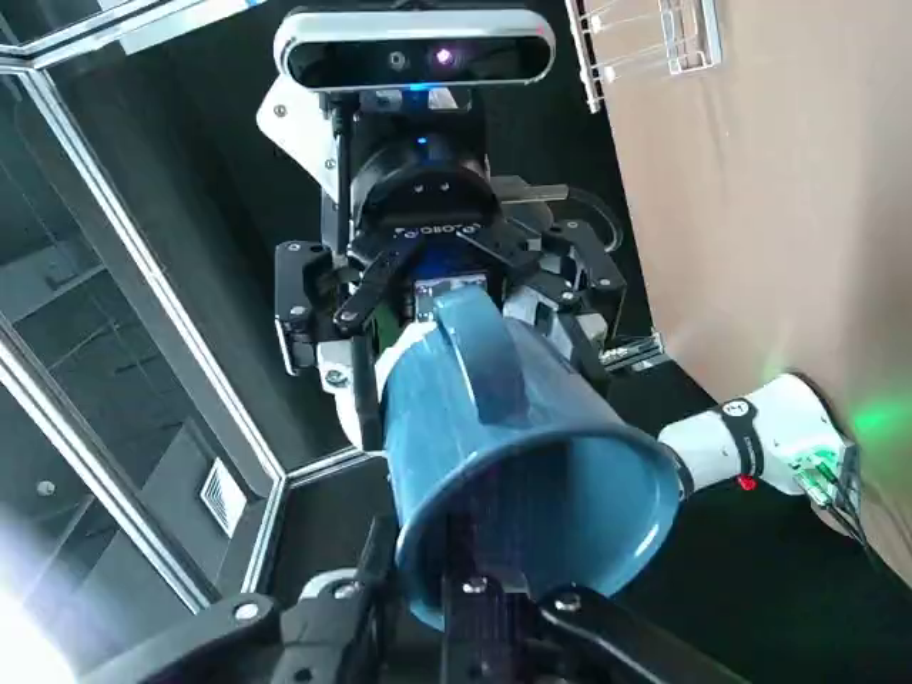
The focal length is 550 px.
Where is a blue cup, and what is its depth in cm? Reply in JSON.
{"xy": [505, 442], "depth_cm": 12.6}
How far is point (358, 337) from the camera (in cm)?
21.4
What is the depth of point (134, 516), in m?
0.941
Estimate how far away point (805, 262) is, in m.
0.766
